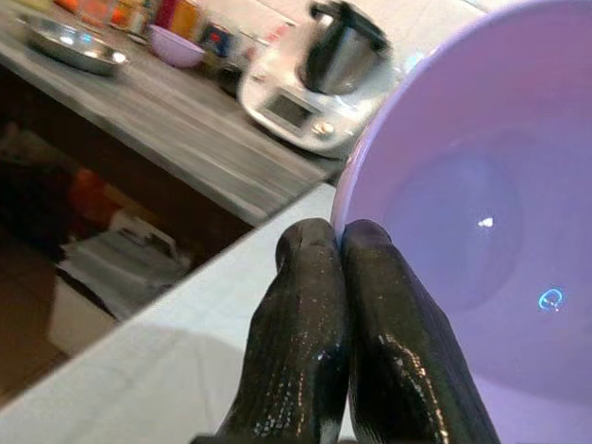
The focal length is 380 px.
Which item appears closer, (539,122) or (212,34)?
(539,122)

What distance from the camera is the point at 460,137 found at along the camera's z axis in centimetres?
13.3

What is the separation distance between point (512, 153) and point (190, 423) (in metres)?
0.182

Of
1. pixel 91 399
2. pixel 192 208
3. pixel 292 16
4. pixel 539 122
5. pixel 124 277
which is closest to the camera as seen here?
pixel 539 122

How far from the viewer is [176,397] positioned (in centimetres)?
19.1

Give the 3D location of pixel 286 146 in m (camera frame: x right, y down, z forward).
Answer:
(-0.020, -0.161, 0.820)

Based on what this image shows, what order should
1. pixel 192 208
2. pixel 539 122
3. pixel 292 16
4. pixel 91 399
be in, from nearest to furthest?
pixel 539 122
pixel 91 399
pixel 192 208
pixel 292 16

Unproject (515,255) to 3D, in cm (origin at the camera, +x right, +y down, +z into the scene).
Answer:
(8.6, 1.3, 14.9)

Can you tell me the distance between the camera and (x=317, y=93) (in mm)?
844

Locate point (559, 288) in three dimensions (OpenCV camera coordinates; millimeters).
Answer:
(103, 26, 149)

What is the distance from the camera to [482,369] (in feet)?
0.484

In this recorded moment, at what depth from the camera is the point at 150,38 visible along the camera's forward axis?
0.950 m

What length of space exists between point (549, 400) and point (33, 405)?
20.3 cm

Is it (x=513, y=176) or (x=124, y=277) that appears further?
(x=124, y=277)

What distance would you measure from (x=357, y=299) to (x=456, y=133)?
0.089 meters

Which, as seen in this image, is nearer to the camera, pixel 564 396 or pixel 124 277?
pixel 564 396

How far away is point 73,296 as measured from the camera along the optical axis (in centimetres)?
89.6

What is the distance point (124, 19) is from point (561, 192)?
1196 millimetres

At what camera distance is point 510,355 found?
0.488 ft

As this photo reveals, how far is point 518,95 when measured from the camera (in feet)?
0.412

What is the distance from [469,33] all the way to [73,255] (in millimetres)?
987

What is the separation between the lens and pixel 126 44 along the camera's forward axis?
0.921 meters
